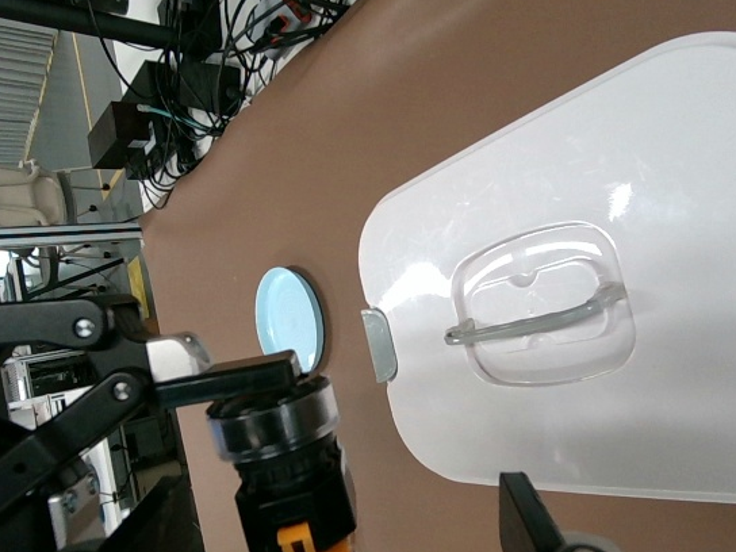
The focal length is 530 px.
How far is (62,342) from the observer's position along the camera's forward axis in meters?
0.135

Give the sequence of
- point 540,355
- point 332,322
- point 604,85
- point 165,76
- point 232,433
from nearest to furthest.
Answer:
point 232,433 < point 604,85 < point 540,355 < point 332,322 < point 165,76

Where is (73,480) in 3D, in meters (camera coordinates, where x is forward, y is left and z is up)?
(0.142, 0.081, -0.056)

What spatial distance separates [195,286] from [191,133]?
0.313m

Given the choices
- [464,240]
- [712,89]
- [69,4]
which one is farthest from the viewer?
[69,4]

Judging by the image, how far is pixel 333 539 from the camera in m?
0.133

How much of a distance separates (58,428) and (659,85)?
0.961 feet

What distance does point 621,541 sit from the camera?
454 mm

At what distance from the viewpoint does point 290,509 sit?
13.0cm

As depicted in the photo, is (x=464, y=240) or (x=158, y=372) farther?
(x=464, y=240)

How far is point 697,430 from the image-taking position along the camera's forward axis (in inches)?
10.38

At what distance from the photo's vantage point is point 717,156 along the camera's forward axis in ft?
0.805

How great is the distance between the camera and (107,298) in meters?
0.145

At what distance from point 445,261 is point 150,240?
1089mm

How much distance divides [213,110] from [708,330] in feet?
2.909

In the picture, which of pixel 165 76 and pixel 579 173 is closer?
pixel 579 173

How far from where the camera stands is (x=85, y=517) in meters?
0.140

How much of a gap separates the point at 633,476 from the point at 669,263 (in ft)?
0.411

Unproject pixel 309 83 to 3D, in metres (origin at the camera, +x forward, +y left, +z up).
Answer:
(0.741, 0.082, 0.269)

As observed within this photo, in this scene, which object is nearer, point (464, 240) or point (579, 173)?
point (579, 173)

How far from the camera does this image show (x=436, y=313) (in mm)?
395

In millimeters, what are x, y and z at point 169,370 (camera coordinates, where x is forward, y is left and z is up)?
(141, 53, -25)

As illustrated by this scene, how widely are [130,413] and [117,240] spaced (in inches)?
51.70
